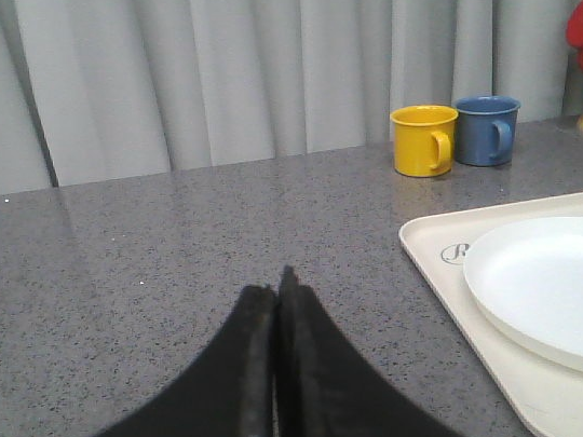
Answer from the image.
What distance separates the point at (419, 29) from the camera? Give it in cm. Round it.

70

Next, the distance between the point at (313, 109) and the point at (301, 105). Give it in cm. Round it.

2

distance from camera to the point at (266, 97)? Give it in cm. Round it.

72

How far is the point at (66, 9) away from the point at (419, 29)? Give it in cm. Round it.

44

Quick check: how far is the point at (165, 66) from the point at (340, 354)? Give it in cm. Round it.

65

